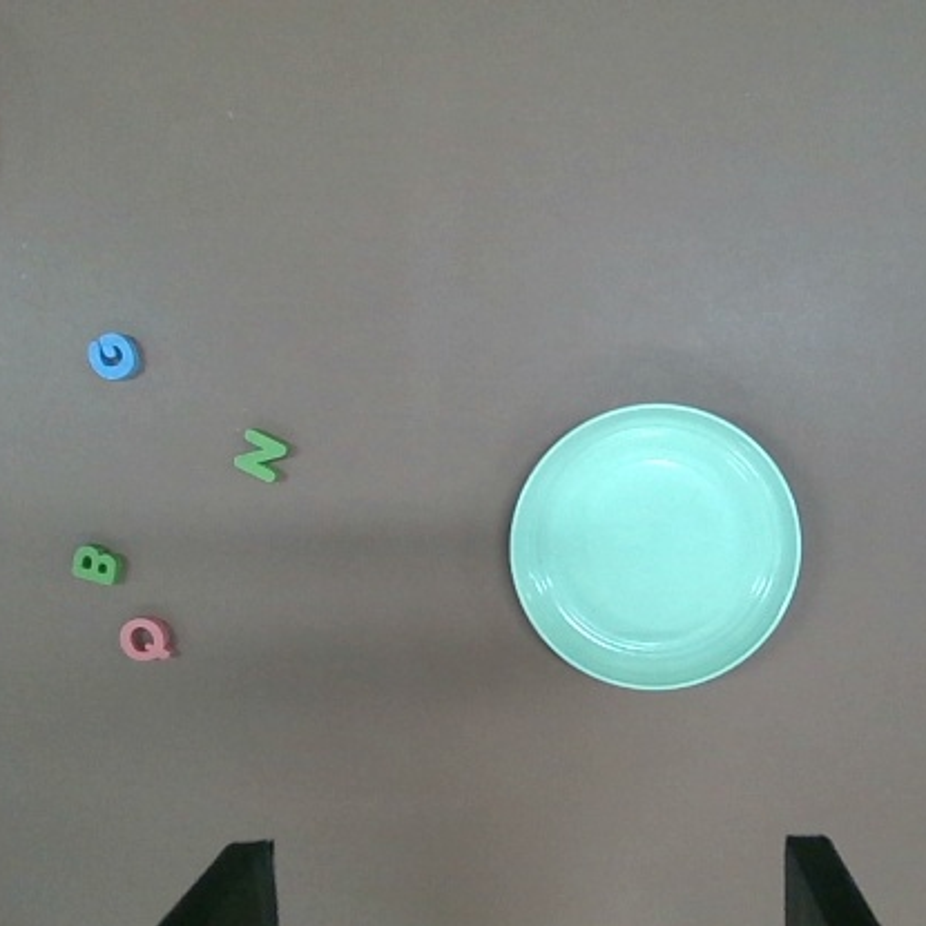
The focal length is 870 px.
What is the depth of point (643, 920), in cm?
65.6
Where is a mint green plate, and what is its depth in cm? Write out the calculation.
Location: (654, 552)
Opposite edges: (512, 546), (799, 546)
Size in pixels = 799 - 512 = 287 px
True size ~ 19.7 cm
Distance = focal length * true size / size in pixels = 870 * 19.7 / 287 = 59.7 cm
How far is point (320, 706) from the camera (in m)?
0.638
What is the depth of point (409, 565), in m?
0.620
